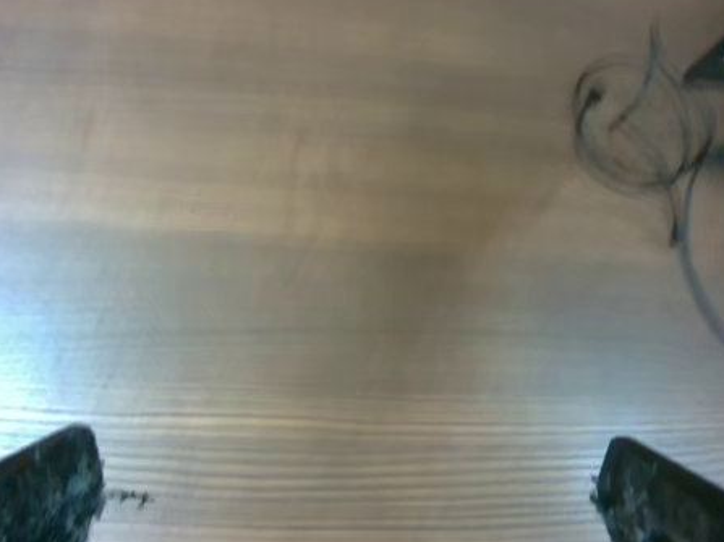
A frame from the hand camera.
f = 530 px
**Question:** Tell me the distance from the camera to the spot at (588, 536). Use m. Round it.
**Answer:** 0.39 m.

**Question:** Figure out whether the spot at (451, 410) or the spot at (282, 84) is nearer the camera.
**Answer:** The spot at (451, 410).

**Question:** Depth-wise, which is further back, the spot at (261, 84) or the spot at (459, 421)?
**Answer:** The spot at (261, 84).

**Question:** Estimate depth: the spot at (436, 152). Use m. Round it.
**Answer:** 0.48 m.

